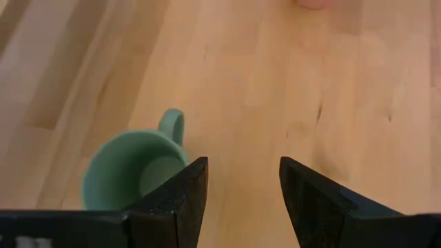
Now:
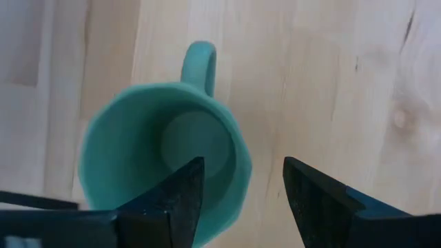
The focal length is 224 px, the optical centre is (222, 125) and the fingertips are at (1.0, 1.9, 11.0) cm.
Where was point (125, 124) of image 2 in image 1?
[116, 156]
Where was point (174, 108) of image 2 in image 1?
[153, 151]
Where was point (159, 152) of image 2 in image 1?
[137, 186]
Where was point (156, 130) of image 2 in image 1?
[137, 169]
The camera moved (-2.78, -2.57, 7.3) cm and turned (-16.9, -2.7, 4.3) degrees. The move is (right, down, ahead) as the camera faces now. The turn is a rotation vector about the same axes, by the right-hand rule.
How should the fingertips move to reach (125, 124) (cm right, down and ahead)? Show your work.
Match in image 1: (116, 156)
Lens distortion: small
Corrected for the turn = (116, 156) rotated by (16.9, 2.7, -4.3) degrees = (129, 97)
Disparity in y = 97 - 124 = -27 px
Pixels from centre = 97 - 125 = -28 px
Depth = (focal length * move down - pixels from centre * move ahead) / disparity = (224 * (-2.57) - (-28) * 7.3) / (-27) = (-575.68 - (-204.4)) / (-27) = -371.28 / (-27) = 13.8 cm
Right of the camera = (x - centre x) * depth / focal length = (125 - 222) * 13.8 / 224 = -6.0 cm
Down from the camera = (y - centre y) * depth / focal length = (124 - 125) * 13.8 / 224 = -0.1 cm
Offset = (right, down, depth) - fingertips = (-6.0, -0.1, 13.8) - (1.0, 1.9, 11.0) = (-7.0, -2.0, 2.8) cm
Between the fingers? no
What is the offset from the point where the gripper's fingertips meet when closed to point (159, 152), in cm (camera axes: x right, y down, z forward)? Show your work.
Match in image 1: (137, 186)
Lens distortion: small
Corrected for the turn = (137, 186) rotated by (16.9, 2.7, -4.3) degrees = (154, 124)
Disparity in y = 124 - 152 = -28 px
Pixels from centre = 124 - 125 = -1 px
Depth = (focal length * move down - pixels from centre * move ahead) / disparity = (224 * (-2.57) - (-1) * 7.3) / (-28) = (-575.68 - (-7.3)) / (-28) = -568.38 / (-28) = 20.3 cm
Right of the camera = (x - centre x) * depth / focal length = (159 - 222) * 20.3 / 224 = -5.7 cm
Down from the camera = (y - centre y) * depth / focal length = (152 - 125) * 20.3 / 224 = 2.4 cm
Offset = (right, down, depth) - fingertips = (-5.7, 2.4, 20.3) - (1.0, 1.9, 11.0) = (-6.7, 0.5, 9.3) cm
Between the fingers? no
